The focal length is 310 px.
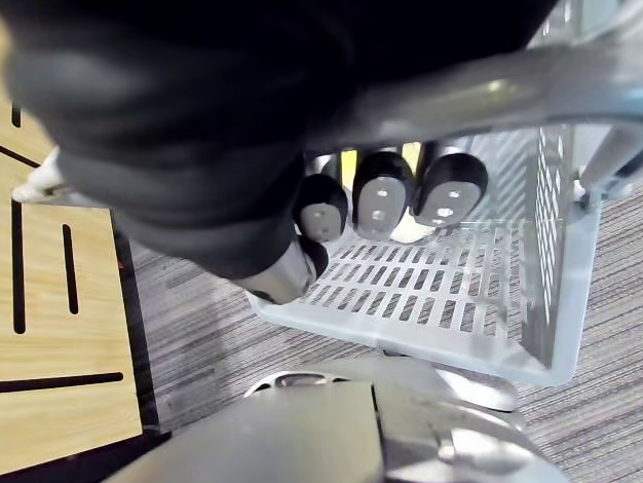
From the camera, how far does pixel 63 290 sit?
1.950 feet

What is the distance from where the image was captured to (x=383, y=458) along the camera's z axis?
0.277ft

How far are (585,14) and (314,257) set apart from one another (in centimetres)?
17.6

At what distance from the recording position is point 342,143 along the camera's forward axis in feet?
0.246

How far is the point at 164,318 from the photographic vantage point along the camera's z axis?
74.6 centimetres

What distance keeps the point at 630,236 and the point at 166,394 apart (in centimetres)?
95.8

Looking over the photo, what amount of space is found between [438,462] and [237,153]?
9.4 cm

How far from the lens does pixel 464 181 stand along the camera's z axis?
0.091 m

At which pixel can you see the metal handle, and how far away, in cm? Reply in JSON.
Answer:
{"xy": [486, 90], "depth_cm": 6.0}

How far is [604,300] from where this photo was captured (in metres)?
0.515

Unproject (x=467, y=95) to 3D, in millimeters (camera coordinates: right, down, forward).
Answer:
(28, -28, 61)

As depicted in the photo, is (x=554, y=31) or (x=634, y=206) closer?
(x=554, y=31)

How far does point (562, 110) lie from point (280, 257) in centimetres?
7.1

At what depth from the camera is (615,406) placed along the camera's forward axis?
19.03 inches

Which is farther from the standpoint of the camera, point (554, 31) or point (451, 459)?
point (554, 31)

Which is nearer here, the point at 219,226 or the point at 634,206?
the point at 219,226

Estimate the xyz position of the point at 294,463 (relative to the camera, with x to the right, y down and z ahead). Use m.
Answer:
(-0.007, 0.054, 0.074)

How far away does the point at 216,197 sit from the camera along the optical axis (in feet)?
0.207
